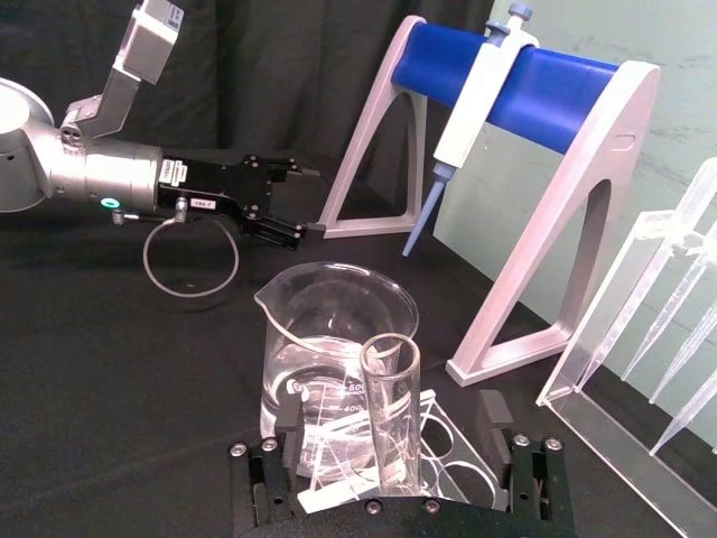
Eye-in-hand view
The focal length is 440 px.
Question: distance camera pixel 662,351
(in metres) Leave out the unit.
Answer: 0.676

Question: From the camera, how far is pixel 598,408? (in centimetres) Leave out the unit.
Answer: 39.4

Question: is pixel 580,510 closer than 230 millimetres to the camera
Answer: No.

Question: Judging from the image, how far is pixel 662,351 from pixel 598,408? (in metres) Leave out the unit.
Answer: 0.379

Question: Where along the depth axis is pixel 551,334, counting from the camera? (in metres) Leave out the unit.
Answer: 0.473

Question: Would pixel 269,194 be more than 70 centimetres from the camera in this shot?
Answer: No.

